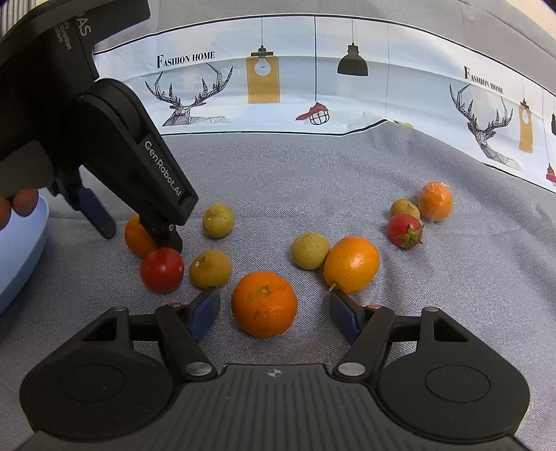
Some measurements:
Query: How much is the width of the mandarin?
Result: Approximately 3.5 centimetres
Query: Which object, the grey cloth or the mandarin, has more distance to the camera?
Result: The grey cloth
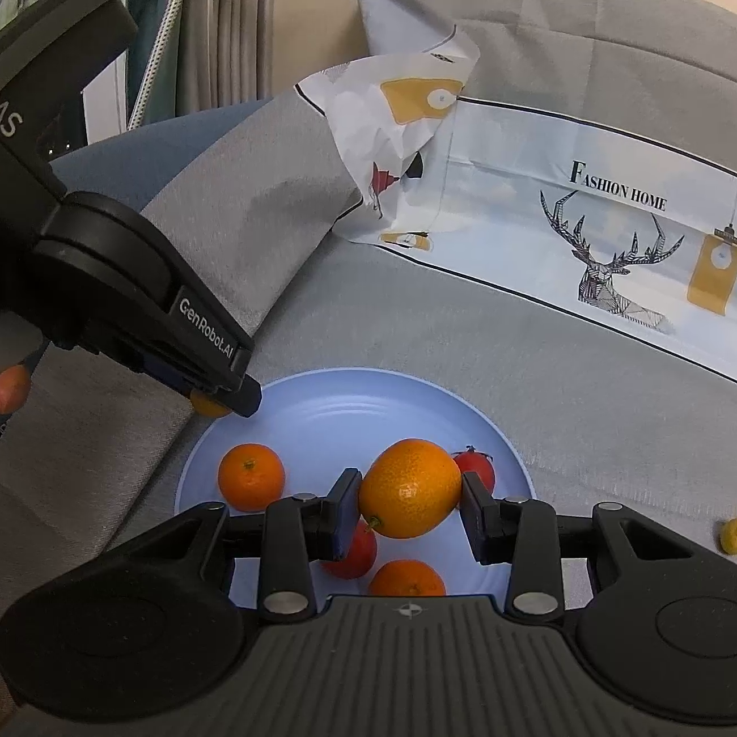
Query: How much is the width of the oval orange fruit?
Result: Approximately 3.3 centimetres
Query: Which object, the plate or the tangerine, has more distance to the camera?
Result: The plate
